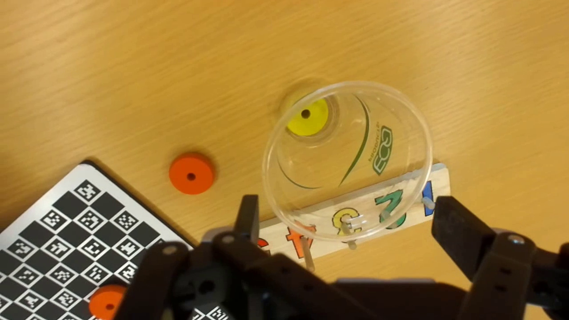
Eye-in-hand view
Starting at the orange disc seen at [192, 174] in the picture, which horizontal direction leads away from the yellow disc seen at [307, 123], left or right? left
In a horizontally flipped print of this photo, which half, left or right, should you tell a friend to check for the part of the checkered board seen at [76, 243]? right
